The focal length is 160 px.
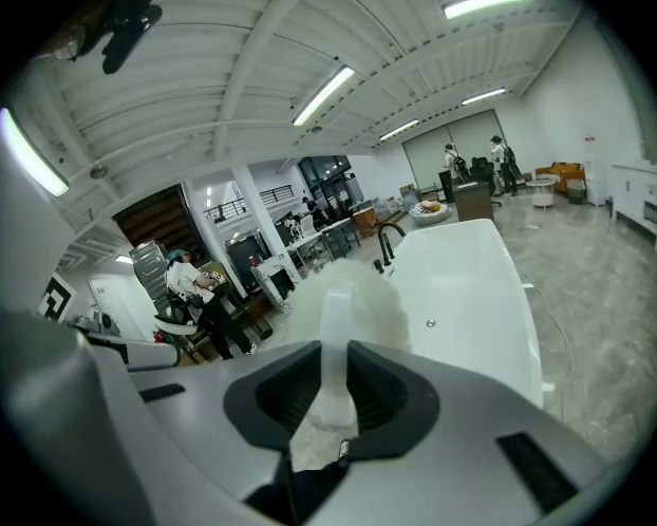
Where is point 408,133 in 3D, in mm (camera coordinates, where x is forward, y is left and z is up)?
(4047, -2579, 4290)

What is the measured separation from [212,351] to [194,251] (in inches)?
89.04

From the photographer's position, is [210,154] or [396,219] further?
[396,219]

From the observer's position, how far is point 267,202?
695.2 cm

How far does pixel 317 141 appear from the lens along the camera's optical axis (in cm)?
337.3

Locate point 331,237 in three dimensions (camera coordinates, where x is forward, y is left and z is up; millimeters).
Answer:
(3582, -59, 588)

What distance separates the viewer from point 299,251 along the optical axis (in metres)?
2.985

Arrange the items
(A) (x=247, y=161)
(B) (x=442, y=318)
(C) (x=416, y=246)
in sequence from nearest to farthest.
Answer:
(B) (x=442, y=318) < (C) (x=416, y=246) < (A) (x=247, y=161)

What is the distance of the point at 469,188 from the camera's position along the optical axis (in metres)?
1.447

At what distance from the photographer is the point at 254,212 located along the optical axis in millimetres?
2589

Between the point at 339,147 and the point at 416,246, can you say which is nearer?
the point at 416,246

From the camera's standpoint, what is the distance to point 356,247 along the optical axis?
389.5cm

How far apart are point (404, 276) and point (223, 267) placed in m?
2.590

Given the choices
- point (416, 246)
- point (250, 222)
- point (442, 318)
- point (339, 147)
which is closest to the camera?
point (442, 318)

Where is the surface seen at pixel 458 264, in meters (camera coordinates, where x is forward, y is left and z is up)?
(1.103, -1.092, -0.011)

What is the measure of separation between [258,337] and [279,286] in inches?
30.45

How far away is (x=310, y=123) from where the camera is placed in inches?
99.67

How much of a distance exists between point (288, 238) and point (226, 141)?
209.3cm

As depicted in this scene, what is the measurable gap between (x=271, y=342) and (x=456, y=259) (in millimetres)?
2083

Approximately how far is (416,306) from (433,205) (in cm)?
315.6

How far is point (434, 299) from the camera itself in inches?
42.56

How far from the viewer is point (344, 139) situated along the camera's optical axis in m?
3.848

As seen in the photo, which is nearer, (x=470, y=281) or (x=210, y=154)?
(x=470, y=281)
